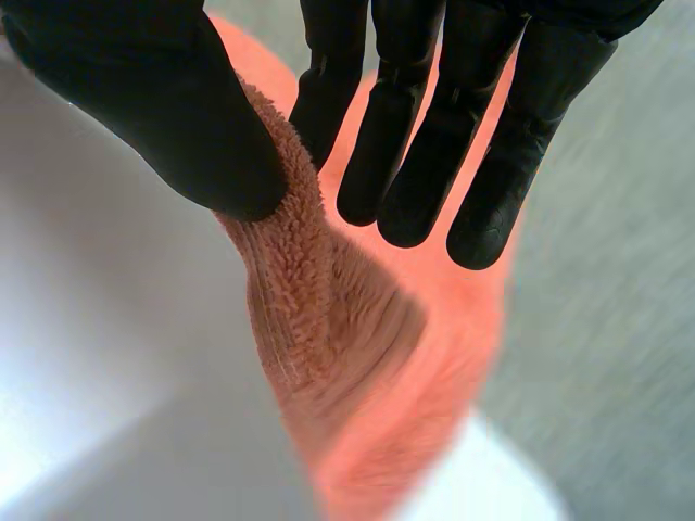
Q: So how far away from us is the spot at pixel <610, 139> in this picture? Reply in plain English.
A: Along the camera's viewing axis, the spot at pixel <610, 139> is 55.9cm out.
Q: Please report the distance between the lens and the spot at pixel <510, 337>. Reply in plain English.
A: Seen from the camera, the spot at pixel <510, 337> lies at a depth of 62.0cm.
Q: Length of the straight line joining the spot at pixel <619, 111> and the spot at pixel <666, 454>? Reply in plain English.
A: In the real scene, the spot at pixel <619, 111> and the spot at pixel <666, 454> are separated by 46.9cm, point to point.
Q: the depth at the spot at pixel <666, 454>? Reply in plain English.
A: The camera is separated from the spot at pixel <666, 454> by 58.0cm.
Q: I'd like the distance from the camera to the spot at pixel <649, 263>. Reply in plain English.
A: The spot at pixel <649, 263> sits 56.2cm from the camera.
